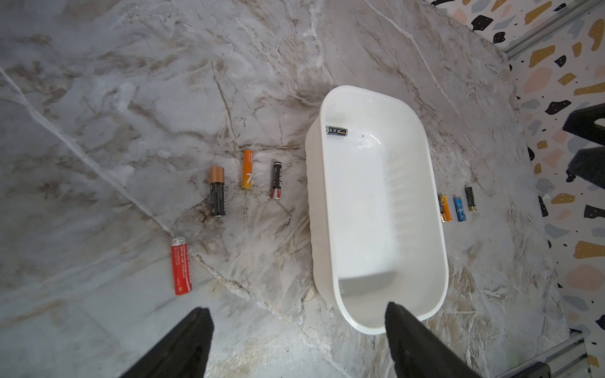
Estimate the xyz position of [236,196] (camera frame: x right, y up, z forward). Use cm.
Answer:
(-6.9, 0.1, 23.5)

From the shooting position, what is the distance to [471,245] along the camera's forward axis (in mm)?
388

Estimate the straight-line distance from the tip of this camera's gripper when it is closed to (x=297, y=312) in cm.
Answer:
16.0

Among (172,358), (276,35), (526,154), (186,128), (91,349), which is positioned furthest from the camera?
(526,154)

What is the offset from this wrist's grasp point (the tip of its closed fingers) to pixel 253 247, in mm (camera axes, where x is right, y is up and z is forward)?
(-50, -1, 137)

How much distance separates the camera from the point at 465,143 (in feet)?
1.458

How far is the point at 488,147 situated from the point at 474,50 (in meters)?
0.250

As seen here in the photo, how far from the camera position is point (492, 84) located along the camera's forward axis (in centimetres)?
54.2

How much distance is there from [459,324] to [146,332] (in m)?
0.426

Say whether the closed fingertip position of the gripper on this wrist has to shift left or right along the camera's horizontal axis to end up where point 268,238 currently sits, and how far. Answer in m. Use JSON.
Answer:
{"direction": "left", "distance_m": 0.035}

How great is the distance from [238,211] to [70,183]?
0.140 m

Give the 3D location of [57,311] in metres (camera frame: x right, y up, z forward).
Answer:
(-0.187, -0.083, 0.164)

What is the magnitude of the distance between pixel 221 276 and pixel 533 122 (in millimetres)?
876

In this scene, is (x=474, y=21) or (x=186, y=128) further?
(x=474, y=21)

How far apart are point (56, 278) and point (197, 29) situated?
10.61 inches

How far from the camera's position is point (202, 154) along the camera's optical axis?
0.229 m

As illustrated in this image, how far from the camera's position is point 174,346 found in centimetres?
7.1

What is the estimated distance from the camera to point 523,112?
0.619m

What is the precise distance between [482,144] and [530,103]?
0.319 metres

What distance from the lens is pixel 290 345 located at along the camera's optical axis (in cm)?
22.9

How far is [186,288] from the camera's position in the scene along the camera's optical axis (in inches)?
7.58

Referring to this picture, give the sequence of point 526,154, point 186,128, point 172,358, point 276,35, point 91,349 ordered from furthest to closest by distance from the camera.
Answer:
point 526,154
point 276,35
point 186,128
point 91,349
point 172,358

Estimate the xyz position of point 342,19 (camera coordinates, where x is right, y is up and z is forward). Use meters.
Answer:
(0.074, 0.282, 0.359)

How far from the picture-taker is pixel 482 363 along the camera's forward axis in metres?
0.344

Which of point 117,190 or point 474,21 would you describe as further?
point 474,21

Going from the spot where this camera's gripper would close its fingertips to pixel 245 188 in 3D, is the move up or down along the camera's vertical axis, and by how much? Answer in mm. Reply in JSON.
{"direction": "up", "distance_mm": 59}

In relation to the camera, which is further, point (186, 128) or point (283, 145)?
point (283, 145)
